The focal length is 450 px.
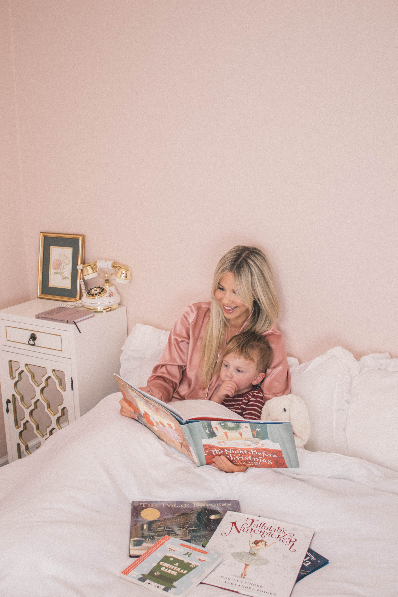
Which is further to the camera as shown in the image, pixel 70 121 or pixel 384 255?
pixel 70 121

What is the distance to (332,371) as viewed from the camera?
145 centimetres

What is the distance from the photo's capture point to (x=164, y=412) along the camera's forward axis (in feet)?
3.87

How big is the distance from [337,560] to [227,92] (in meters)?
1.49

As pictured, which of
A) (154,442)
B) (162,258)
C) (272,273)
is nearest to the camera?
(154,442)

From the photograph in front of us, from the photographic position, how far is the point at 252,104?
62.8 inches

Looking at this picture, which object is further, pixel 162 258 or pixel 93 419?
pixel 162 258

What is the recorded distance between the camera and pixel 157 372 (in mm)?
1630

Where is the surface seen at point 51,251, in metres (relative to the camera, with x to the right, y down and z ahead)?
(-0.71, -0.23, 2.16)

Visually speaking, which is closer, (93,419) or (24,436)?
(93,419)

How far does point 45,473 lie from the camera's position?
3.76 ft

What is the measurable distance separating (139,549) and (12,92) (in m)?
2.05

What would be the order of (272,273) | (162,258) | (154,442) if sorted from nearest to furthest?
(154,442) → (272,273) → (162,258)

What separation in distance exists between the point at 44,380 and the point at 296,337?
105 cm

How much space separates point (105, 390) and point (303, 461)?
102cm

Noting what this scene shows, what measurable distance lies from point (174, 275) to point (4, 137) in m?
1.05

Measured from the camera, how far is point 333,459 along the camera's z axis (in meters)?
1.19

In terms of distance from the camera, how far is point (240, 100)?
1.61m

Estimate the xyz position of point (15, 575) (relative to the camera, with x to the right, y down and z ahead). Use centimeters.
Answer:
(-35, 53, 85)

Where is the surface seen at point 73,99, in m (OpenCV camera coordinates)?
(-0.56, -0.89, 1.99)

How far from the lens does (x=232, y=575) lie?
86 centimetres

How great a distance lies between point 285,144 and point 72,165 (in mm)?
1026

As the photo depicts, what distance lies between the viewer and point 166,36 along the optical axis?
67.6 inches
